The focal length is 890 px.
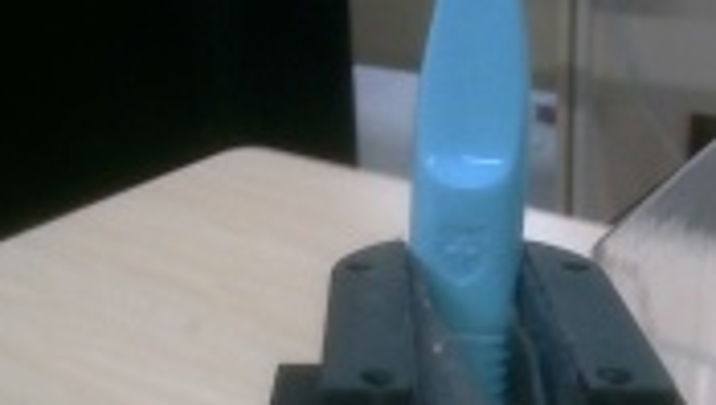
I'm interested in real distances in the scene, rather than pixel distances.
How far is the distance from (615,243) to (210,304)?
0.839 feet

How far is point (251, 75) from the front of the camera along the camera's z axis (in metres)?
1.527

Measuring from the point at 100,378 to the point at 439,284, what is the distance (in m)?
0.338

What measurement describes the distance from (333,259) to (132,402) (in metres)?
0.149

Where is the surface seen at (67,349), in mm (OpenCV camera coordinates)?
(-140, 71, 429)

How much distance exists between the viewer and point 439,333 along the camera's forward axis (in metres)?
0.090

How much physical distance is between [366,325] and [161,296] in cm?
40.1

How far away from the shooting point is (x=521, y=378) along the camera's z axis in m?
0.091

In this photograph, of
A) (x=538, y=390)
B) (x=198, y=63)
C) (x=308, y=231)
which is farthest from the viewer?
(x=198, y=63)

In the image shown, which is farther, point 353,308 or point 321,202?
point 321,202

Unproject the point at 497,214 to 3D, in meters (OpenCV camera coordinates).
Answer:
(0.015, 0.001, 0.093)

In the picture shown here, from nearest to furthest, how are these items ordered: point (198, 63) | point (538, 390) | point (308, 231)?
point (538, 390) → point (308, 231) → point (198, 63)

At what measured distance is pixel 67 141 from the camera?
4.562 feet

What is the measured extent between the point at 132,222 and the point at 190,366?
181 millimetres

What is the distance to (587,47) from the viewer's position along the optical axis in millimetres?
1671

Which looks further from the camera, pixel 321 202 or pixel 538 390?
pixel 321 202

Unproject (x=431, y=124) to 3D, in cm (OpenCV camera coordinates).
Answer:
(0.8, -0.8, 9.3)

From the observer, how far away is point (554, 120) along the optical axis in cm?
176.7

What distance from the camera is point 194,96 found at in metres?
1.551

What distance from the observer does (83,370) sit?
410 millimetres

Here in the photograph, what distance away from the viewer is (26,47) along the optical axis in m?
1.310
